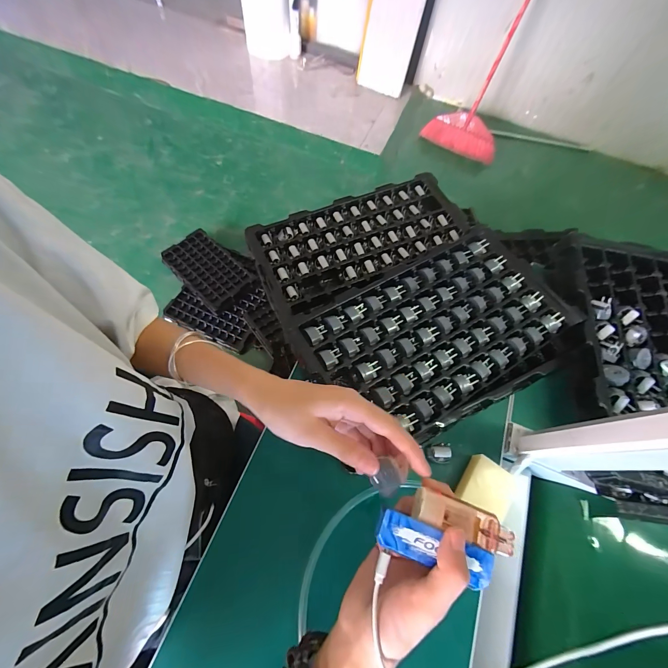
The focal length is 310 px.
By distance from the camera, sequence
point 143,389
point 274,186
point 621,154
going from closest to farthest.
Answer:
1. point 143,389
2. point 274,186
3. point 621,154

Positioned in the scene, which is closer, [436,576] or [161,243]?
[436,576]

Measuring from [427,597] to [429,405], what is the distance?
0.655ft

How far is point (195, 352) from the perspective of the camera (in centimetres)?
31.1

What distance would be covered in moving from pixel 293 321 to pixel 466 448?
278 mm

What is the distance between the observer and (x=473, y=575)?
210mm

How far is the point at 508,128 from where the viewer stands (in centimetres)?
208.1

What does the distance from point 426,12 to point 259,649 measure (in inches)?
100.84

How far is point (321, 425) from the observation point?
0.790 feet

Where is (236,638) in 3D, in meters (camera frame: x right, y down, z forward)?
(-0.104, 0.323, 0.325)

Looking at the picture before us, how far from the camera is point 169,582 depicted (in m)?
0.315

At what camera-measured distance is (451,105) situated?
2108 mm

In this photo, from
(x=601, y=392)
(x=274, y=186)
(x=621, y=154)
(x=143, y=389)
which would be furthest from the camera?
(x=621, y=154)

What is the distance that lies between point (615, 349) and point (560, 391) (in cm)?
8.6

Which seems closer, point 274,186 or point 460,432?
point 460,432

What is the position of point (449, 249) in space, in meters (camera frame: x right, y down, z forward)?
(0.174, -0.127, 0.465)

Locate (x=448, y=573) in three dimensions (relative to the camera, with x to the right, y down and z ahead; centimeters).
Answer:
(7.3, 15.3, 19.8)

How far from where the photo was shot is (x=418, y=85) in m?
2.138

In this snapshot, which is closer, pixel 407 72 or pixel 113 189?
pixel 113 189

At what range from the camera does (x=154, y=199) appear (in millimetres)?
1504

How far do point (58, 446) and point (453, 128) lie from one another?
89.98 inches

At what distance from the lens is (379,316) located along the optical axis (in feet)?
1.353

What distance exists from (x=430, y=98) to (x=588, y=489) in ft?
8.436
